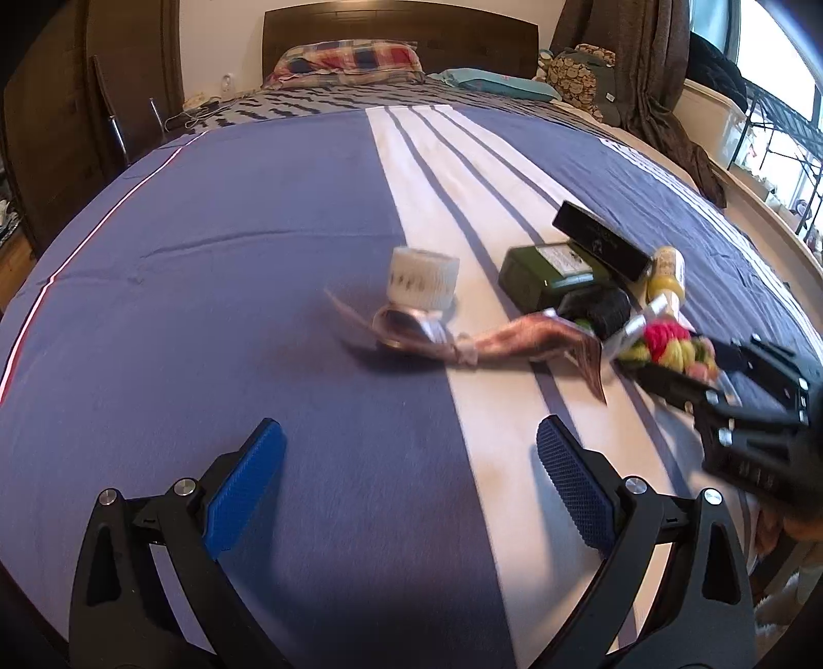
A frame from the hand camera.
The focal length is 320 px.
Q: From the gripper camera's point of view, where exactly is the white tape roll? Please answer with x, y, z in centimeters using the axes x forward, y left, z up.
A: (14.7, -0.4, 2.6)
